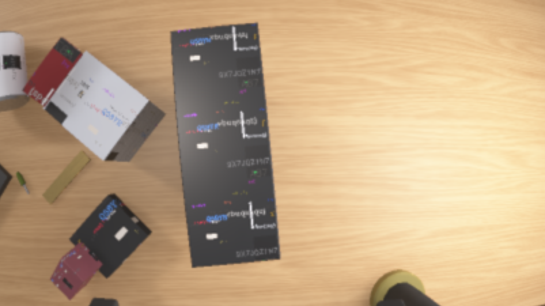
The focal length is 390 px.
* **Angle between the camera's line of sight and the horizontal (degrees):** 84
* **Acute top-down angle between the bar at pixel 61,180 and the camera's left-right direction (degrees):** 44
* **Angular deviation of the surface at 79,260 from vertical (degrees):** 34
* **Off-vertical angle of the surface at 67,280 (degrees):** 56
